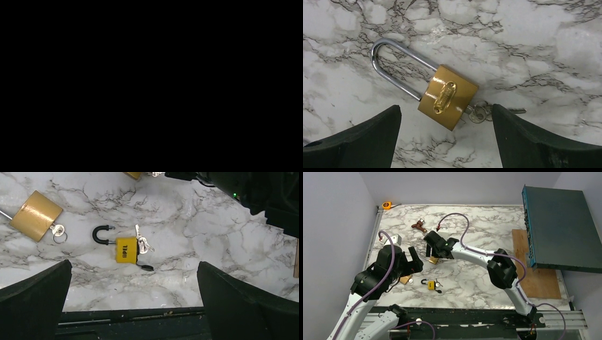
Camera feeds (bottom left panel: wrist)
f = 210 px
| fingertips to the brass padlock @ (36,215) along approach axis | 16cm |
| fingertips to the small yellow padlock @ (125,250) along approach axis | 14cm |
| sideways offset of the brass padlock @ (36,215) from fingertips | Left: 16cm |
| the small yellow padlock @ (125,250) horizontal side vs hand | Left |
